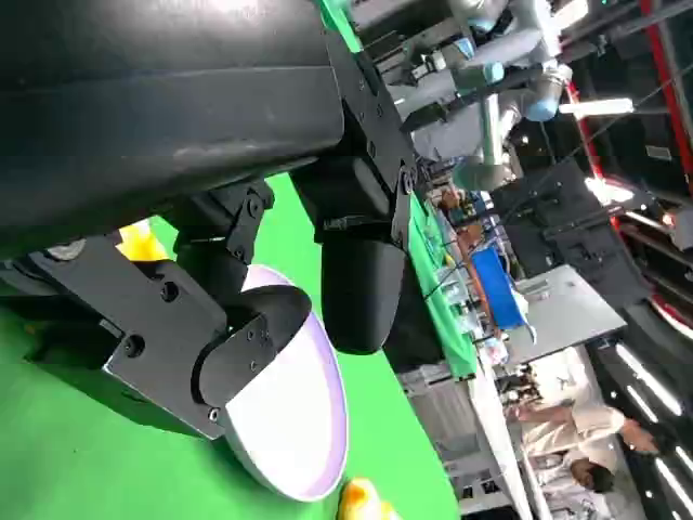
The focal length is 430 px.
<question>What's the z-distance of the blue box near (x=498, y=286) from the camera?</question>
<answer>Roughly 1.23 m.</answer>
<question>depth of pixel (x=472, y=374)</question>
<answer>Roughly 1.19 m.</answer>
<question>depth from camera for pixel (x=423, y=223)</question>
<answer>Roughly 1.41 m.</answer>
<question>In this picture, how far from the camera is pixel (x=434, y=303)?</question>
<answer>Roughly 1.17 m.</answer>
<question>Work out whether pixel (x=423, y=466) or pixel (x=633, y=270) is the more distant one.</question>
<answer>Pixel (x=633, y=270).</answer>
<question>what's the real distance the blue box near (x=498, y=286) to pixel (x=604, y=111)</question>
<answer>Roughly 5.34 m.</answer>
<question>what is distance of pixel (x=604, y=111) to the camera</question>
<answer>Roughly 5.34 m.</answer>
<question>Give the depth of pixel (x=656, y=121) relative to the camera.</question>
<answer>Roughly 5.06 m.</answer>
